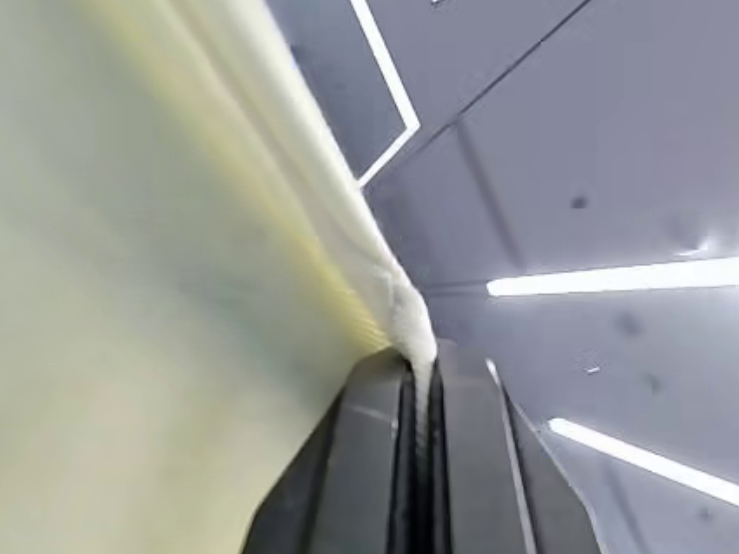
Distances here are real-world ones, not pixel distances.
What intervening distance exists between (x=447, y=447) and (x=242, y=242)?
0.05 meters

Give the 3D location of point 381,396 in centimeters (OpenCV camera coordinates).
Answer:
(0.2, 1.7, 7.3)

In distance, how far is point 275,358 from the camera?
0.10m

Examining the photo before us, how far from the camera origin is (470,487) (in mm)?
61

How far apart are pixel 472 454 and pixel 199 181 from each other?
0.204ft

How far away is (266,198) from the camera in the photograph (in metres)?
0.09

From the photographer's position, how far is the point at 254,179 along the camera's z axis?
8.5 centimetres

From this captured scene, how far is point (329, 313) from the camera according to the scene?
0.09m

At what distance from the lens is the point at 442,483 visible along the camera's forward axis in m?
0.06

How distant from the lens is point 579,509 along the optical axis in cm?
5.9

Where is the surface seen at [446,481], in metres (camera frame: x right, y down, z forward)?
(0.009, 0.025, 0.062)

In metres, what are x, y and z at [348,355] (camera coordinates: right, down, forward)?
(-0.003, 0.013, 0.090)

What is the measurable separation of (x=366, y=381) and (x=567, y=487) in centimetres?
3.1

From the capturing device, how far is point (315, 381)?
3.68 inches

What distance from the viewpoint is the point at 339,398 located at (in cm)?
7.5

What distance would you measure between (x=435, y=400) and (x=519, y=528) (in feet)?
0.07

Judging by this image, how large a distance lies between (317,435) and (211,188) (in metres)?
0.05
